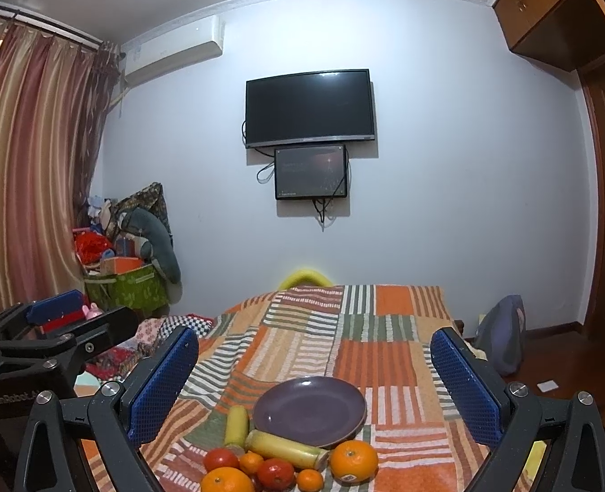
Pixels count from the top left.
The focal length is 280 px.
Looking at the point at (x=500, y=222) and the point at (x=280, y=329), the one further back is the point at (x=500, y=222).
The estimated depth of the point at (x=254, y=224) from the camera is 1.6 metres.
From the viewpoint of this photo, the point at (x=222, y=441) is 0.3 metres away.
From where the picture was taken, the point at (x=278, y=108) is about 1.4 metres away.
When the point at (x=331, y=164) and the point at (x=380, y=369) are compared by camera distance, the farther is the point at (x=331, y=164).
The real-world distance between the point at (x=280, y=329) and the point at (x=331, y=164) is approximately 1.0 metres.
